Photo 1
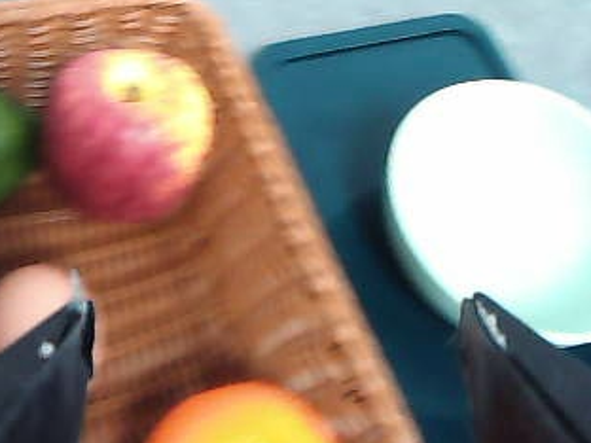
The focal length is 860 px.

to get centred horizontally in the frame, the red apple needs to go right.
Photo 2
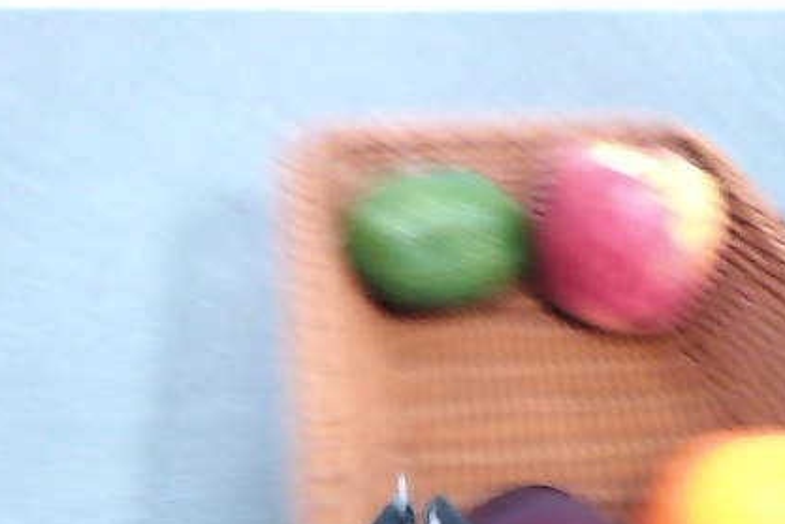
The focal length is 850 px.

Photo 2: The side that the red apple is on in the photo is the right.
